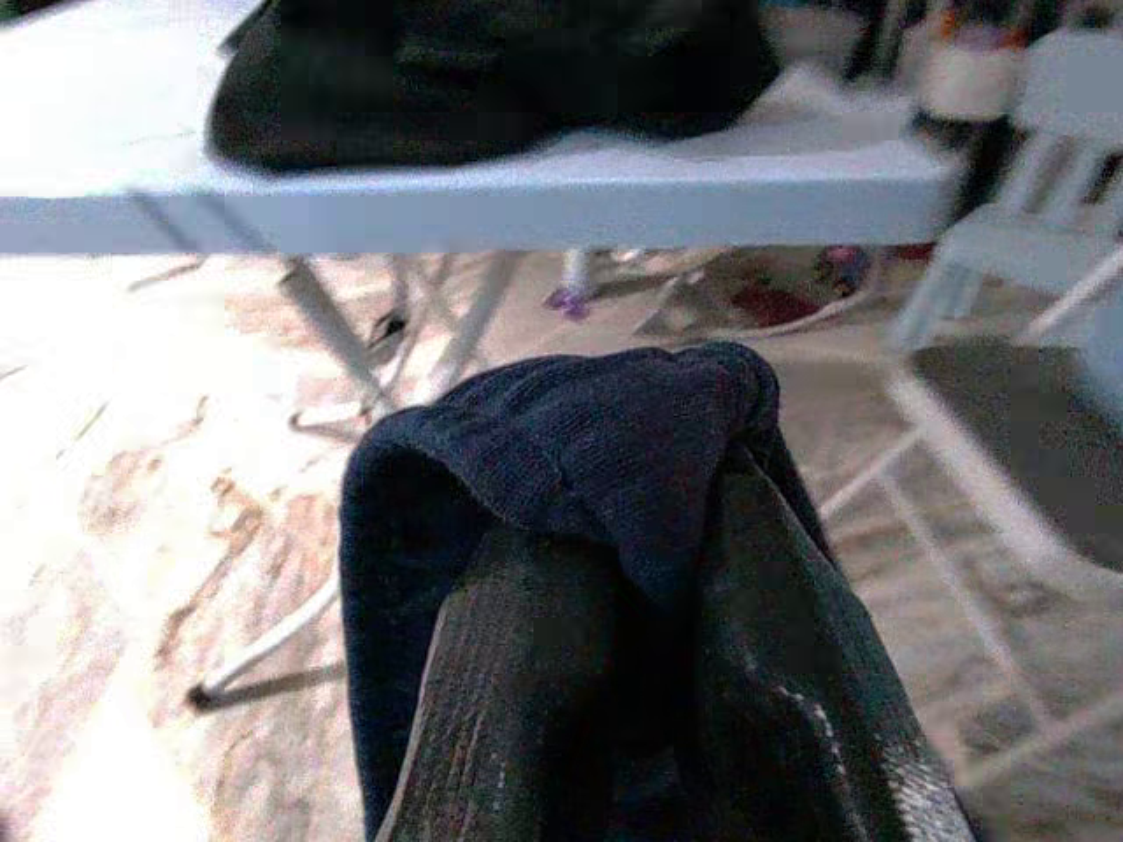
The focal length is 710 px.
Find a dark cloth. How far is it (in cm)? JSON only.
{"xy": [341, 83], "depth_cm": 40.7}
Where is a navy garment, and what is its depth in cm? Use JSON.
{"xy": [602, 448], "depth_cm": 6.3}
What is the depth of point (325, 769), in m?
0.871
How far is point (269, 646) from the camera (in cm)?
91.5
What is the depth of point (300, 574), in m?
1.095
